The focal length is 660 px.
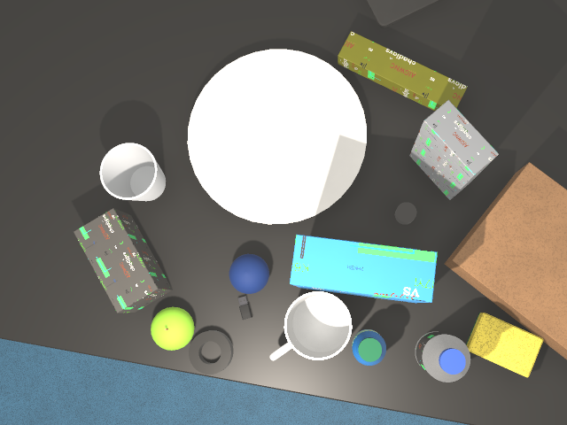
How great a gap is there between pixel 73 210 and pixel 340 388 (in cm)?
47.4

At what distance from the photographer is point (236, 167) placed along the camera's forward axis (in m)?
0.99

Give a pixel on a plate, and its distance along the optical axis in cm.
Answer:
[276,136], 99.1 cm

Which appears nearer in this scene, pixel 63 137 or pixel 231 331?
pixel 231 331

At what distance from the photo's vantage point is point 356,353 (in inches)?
33.95

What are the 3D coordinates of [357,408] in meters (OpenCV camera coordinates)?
(0.177, 0.469, 1.576)

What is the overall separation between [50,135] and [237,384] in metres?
0.83

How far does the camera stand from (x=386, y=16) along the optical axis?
0.99 metres

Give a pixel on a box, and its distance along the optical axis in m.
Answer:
[363, 269], 0.764 m

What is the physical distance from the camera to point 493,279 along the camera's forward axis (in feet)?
2.83

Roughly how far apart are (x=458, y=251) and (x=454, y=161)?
5.78 inches

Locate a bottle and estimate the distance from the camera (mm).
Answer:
(368, 347), 840 mm

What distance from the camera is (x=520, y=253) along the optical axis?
0.86 meters

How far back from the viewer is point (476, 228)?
883 millimetres

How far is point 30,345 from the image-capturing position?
65.89 inches

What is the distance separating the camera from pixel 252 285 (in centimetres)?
91.8

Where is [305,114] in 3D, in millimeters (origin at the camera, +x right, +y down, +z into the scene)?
(33, -147, 992)

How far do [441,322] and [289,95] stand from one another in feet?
1.32
